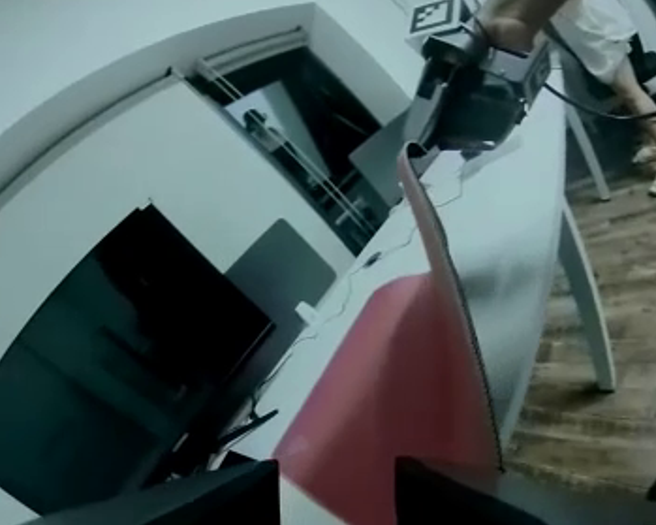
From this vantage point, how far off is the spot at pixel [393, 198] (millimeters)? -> 1048 mm
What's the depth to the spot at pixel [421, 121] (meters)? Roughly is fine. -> 0.29 m
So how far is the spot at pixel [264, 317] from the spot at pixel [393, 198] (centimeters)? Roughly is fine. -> 69 cm
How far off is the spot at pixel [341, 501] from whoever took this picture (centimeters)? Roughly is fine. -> 23 cm
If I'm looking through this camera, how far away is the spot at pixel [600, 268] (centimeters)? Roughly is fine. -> 100 cm
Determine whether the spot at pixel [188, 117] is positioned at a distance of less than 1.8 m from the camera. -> yes
